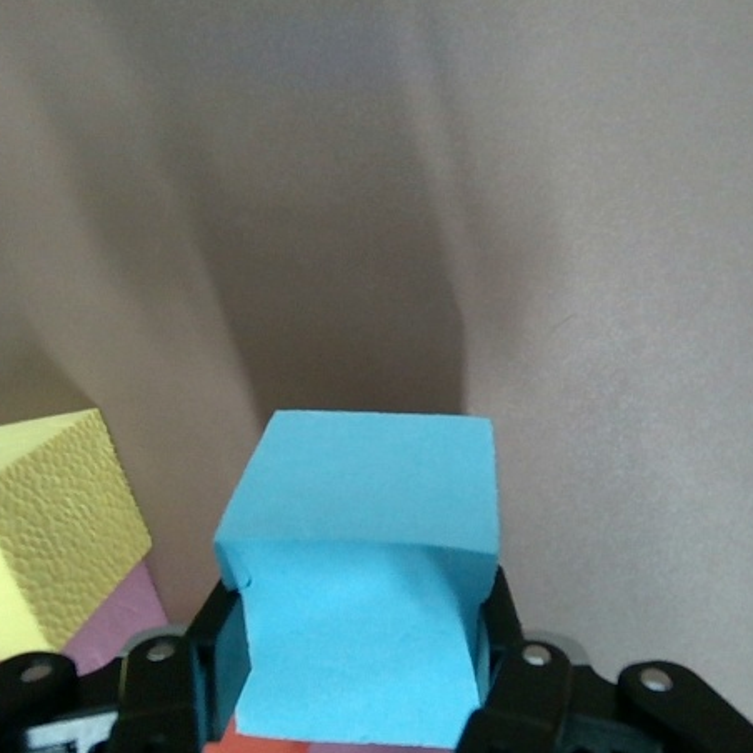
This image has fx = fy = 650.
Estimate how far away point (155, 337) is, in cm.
22.1
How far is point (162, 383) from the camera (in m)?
0.227
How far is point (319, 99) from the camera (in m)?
0.187
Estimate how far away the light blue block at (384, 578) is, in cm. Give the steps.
True size ~ 5.6 cm
Edges: (222, 572), (492, 583)
Apparent size = sqrt((492 - 222)**2 + (583 - 572)**2) = 270 px
Depth = focal length * true size / apparent size = 650 * 5.6 / 270 = 13.5 cm
